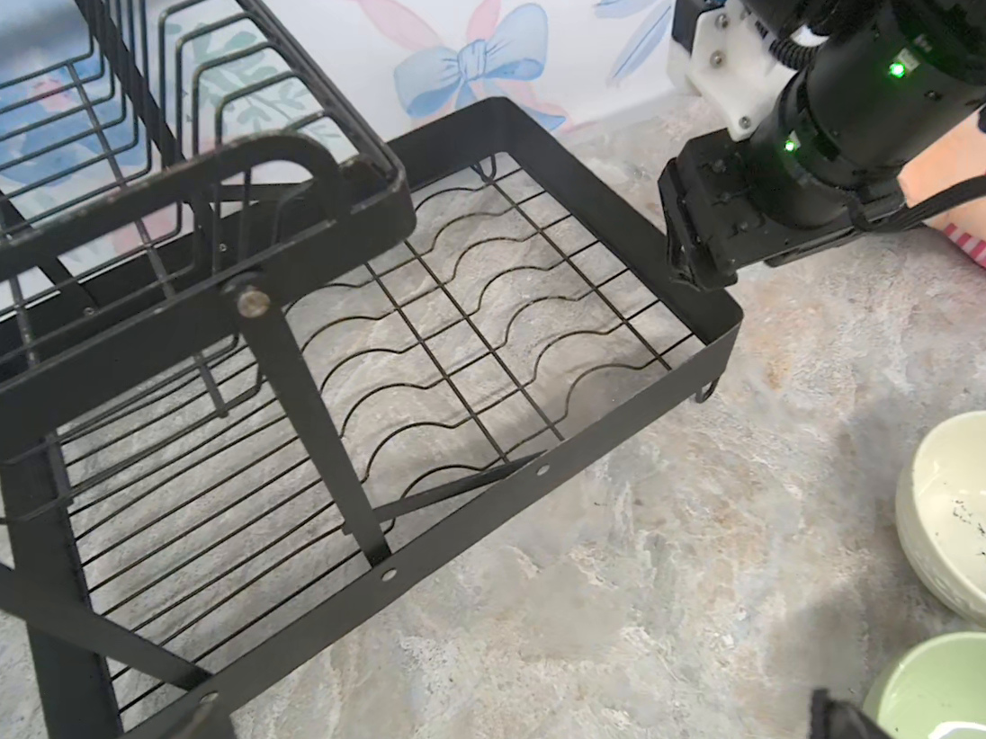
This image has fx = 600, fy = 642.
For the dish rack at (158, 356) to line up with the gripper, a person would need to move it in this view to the right.
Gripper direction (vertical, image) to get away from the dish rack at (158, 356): down.
